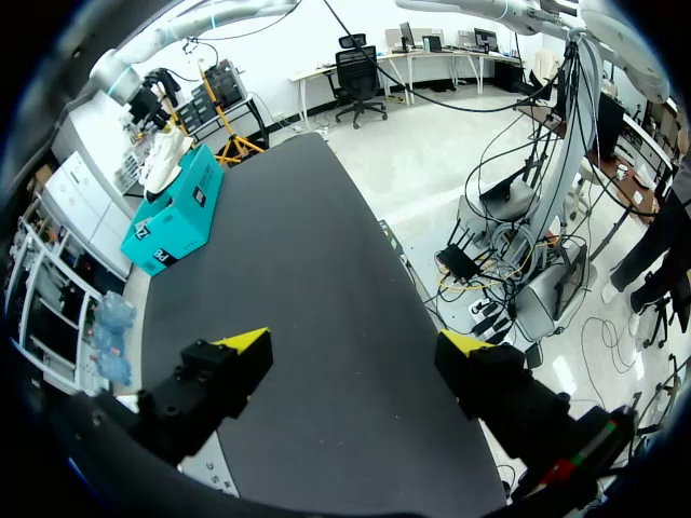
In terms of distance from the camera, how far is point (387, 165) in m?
1.807

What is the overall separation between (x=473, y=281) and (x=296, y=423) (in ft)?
3.147

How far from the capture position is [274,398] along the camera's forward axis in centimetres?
28.5

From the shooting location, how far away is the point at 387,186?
1657 millimetres

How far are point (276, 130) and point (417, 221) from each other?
8.943ft

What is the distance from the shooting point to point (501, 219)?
876mm

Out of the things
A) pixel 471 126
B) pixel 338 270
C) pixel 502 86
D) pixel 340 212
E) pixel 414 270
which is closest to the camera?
pixel 338 270

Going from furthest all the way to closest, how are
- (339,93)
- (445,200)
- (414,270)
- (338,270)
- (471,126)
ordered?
(339,93)
(471,126)
(445,200)
(414,270)
(338,270)

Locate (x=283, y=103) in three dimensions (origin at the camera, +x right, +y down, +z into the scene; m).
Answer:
(-0.957, -2.149, 2.623)

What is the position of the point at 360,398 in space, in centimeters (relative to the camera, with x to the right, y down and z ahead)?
(1.3, 19.9, 26.6)

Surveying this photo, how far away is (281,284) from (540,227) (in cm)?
94.9

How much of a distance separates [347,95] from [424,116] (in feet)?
3.121

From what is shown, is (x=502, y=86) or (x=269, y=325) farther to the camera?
(x=502, y=86)

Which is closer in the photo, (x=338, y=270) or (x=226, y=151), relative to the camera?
(x=338, y=270)

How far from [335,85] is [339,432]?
3298 mm

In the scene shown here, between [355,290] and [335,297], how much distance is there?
35 mm

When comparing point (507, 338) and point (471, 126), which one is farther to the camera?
point (471, 126)

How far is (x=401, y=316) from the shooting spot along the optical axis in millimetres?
323

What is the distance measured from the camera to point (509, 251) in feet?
3.072

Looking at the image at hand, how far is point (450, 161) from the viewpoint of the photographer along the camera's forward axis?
1.701 meters

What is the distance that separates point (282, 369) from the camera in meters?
0.311

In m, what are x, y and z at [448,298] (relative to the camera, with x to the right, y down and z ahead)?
(0.441, 0.200, 0.946)

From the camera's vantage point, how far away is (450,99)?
250.5 centimetres
